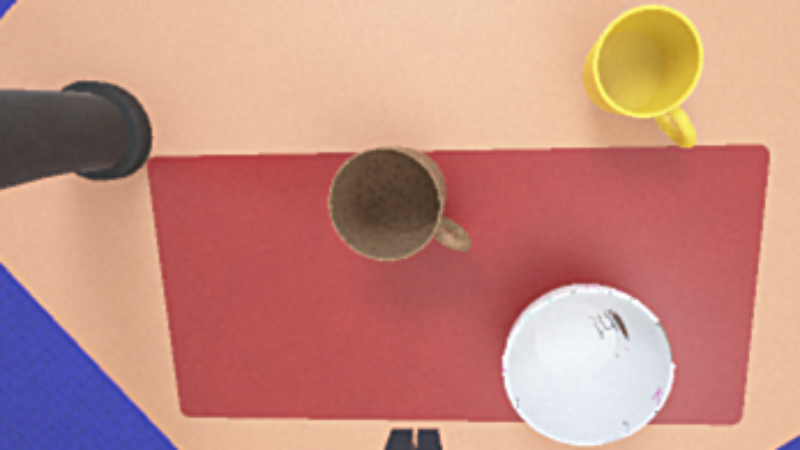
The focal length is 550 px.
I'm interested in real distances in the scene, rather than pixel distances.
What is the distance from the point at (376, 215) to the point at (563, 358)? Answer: 22.4 cm
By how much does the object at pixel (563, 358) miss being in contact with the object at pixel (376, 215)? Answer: 7.2 cm
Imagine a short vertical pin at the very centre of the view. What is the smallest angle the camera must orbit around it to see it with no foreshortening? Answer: 77°
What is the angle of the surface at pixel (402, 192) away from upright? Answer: 90°
